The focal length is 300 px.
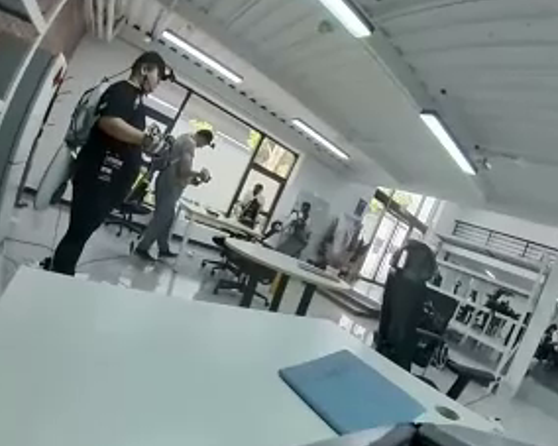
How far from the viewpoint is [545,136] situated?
2127 millimetres

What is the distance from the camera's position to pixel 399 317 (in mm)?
1132

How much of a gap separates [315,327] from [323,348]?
0.151 m

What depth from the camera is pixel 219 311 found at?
692mm

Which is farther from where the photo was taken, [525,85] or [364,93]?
[364,93]

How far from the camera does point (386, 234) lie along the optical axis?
4.536m

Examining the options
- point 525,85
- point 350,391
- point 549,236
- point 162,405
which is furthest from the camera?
point 549,236

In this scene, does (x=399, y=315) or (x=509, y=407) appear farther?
(x=509, y=407)

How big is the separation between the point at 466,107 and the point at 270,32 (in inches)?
91.03

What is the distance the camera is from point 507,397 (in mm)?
2387

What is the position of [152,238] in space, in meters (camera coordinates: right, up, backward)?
(-1.572, -0.157, -3.918)

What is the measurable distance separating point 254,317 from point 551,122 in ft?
9.746

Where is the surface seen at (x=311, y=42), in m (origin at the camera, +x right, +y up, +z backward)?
(0.217, 1.951, -3.147)

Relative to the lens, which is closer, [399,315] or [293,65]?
[399,315]

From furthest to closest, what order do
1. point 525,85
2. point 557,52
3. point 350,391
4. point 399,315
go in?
point 525,85 → point 557,52 → point 399,315 → point 350,391

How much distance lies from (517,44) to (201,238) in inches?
203.36

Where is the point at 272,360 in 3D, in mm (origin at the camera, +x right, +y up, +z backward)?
(-25, -246, -525)

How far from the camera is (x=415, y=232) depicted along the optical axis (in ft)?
14.162

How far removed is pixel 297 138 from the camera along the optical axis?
5.665 m

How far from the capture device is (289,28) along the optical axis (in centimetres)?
309.8

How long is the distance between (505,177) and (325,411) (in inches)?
166.88

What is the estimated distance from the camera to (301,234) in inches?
146.80

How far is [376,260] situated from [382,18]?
3.346 meters
